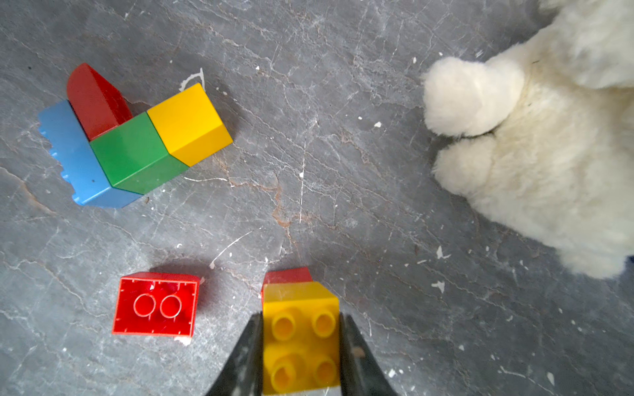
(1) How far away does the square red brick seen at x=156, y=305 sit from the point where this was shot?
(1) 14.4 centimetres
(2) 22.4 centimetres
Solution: 1
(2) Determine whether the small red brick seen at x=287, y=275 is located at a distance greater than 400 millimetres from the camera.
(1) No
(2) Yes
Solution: 1
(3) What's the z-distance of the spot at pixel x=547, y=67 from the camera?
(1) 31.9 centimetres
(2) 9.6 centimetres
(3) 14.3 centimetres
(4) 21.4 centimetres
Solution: 3
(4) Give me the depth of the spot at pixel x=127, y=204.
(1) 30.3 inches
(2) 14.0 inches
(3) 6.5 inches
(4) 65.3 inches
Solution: 3
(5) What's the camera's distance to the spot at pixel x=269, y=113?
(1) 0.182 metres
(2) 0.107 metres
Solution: 1
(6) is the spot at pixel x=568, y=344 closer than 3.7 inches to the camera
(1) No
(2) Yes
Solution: 1
